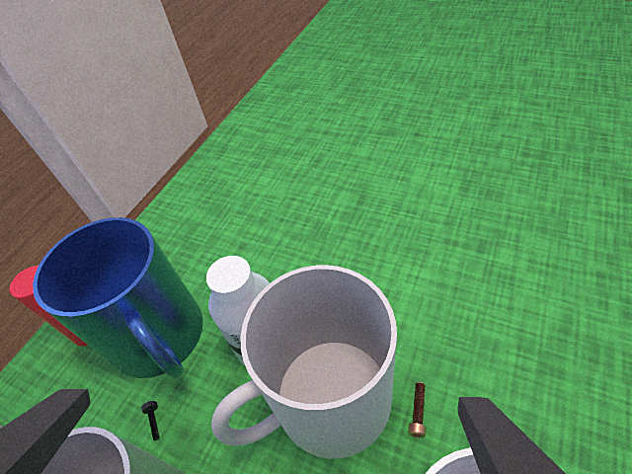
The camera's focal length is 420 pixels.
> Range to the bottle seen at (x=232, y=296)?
27.8 centimetres.
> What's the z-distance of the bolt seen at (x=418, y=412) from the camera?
30.6 centimetres.
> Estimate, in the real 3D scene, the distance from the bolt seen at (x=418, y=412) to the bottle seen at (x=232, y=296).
16.0 centimetres.
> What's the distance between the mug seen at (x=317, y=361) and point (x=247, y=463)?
9.0 centimetres.
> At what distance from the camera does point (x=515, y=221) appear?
41.7 centimetres.
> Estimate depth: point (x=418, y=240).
41.6 centimetres.
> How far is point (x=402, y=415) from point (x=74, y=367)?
28.5 centimetres.
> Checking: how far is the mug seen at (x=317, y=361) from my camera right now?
34.5 centimetres.
